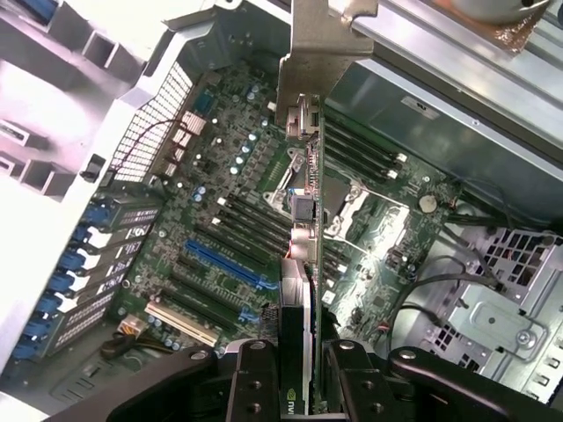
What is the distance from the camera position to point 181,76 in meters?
0.30

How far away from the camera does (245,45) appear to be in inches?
12.79

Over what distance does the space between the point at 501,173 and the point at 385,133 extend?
0.395 ft

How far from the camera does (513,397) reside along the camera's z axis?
3.23 inches

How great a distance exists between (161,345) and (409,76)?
1.188 feet

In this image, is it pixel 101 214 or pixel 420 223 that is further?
pixel 420 223

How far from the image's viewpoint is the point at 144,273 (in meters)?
0.39

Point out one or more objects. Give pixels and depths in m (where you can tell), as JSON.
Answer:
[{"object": "gpu", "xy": [303, 290]}, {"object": "processor socket", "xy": [336, 195], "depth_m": 0.381}]

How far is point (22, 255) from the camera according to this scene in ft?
1.32

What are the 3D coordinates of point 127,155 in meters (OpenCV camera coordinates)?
(-0.121, -0.047, 0.273)

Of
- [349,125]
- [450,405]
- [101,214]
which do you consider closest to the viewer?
[450,405]

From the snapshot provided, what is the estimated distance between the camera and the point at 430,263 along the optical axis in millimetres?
390

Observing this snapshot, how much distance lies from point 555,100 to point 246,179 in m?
0.37

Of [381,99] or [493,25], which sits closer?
[381,99]

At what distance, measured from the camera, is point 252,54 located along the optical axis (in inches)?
13.50

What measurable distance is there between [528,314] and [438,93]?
0.22 meters

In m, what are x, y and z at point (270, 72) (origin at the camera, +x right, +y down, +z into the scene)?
(-0.011, -0.153, 0.371)

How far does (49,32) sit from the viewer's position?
13.79 inches
